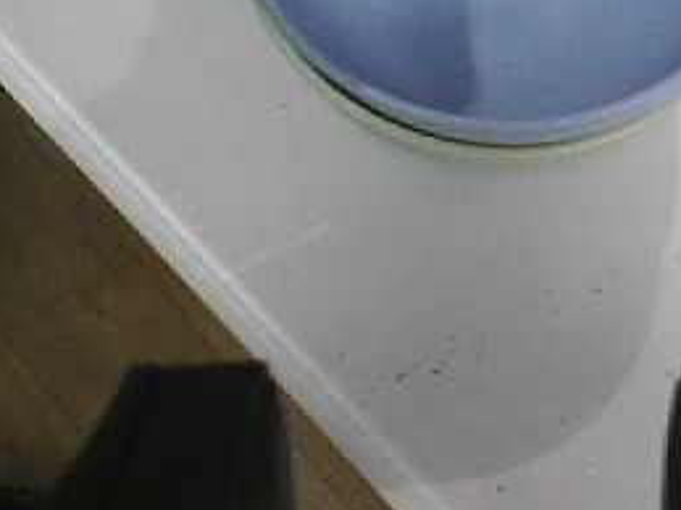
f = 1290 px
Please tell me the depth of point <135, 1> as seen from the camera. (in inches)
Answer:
Depth: 15.5 inches.
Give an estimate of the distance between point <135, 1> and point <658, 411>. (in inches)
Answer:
approx 7.6 inches
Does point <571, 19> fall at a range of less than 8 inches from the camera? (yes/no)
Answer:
No.
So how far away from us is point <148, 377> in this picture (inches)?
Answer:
About 4.4 inches.
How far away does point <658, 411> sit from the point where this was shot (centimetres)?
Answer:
Its depth is about 33.8 centimetres.
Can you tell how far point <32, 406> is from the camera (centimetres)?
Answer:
About 125.4 centimetres.
